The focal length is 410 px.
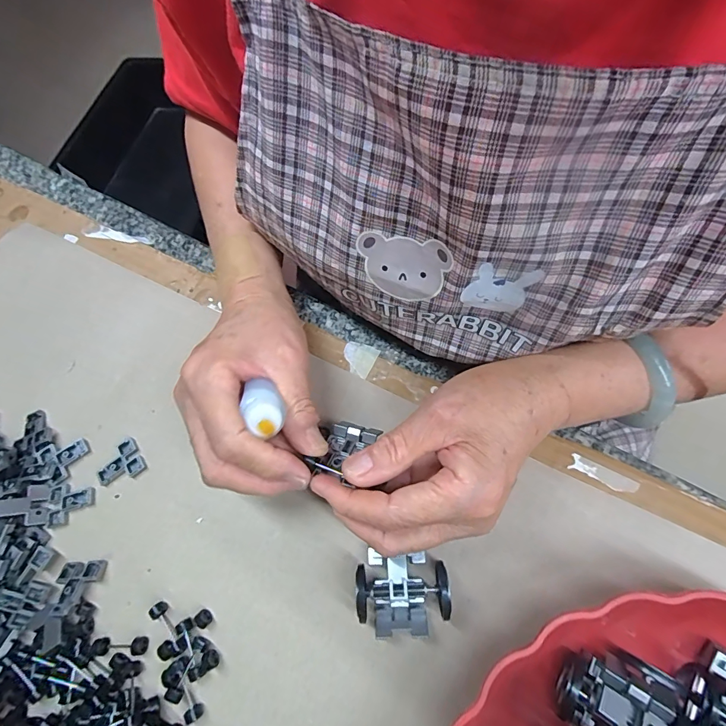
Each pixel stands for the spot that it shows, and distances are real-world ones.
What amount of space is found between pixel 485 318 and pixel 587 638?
0.17 metres

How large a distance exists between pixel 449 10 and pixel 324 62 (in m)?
0.05

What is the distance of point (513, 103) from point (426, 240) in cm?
7.3

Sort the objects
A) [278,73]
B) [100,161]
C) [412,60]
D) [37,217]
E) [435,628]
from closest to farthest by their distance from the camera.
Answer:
[412,60] < [278,73] < [435,628] < [37,217] < [100,161]

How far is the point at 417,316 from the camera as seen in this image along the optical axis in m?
0.25

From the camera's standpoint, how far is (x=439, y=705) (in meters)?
0.21

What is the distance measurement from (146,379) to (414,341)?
7.99 inches

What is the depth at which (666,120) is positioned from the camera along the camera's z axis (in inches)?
5.59

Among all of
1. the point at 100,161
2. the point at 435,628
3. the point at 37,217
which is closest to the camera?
the point at 435,628

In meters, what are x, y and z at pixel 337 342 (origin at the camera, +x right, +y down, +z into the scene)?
(-0.019, -0.015, 0.304)

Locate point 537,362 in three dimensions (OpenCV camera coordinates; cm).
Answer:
(9.7, 0.0, 22.8)

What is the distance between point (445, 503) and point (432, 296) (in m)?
0.11

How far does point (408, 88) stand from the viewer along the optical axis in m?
0.15

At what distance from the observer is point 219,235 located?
11.52 inches

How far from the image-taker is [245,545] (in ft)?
0.82

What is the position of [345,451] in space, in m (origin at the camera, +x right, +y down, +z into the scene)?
(-0.010, 0.050, 0.233)

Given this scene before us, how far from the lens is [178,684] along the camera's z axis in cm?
21.8

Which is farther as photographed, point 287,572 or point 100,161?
point 100,161

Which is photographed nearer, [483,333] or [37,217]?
[483,333]

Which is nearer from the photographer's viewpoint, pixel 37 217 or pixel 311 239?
pixel 311 239

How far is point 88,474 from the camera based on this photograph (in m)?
0.28

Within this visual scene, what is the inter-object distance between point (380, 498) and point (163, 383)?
7.79 inches

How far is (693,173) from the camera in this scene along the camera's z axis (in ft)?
0.50
